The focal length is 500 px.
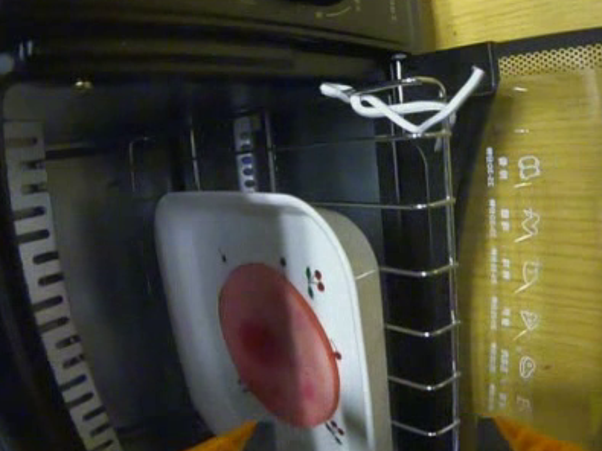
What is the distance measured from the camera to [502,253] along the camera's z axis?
0.204 meters

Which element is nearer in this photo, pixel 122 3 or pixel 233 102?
pixel 122 3

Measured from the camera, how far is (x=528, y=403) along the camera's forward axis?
207 mm

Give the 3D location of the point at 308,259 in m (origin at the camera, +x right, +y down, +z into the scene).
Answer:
(0.003, 0.014, 0.178)

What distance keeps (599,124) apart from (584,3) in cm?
5.7

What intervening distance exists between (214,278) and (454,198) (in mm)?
119

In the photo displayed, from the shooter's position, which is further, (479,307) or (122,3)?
(479,307)

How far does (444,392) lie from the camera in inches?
7.44

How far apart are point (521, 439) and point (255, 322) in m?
0.124

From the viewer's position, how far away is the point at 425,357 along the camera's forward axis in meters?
0.189

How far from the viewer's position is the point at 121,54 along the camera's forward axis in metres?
0.115

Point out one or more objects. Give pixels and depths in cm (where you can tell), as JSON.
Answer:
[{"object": "white plate", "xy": [349, 346], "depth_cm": 17.2}, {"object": "toaster oven", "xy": [182, 162]}, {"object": "white cord", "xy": [404, 115]}]

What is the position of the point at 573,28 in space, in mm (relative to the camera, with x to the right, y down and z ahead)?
(104, -90, 160)

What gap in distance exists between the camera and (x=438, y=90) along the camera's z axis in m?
0.157

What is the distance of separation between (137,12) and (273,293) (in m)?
0.130

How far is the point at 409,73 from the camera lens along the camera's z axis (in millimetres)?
174

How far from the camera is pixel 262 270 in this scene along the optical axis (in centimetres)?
20.0
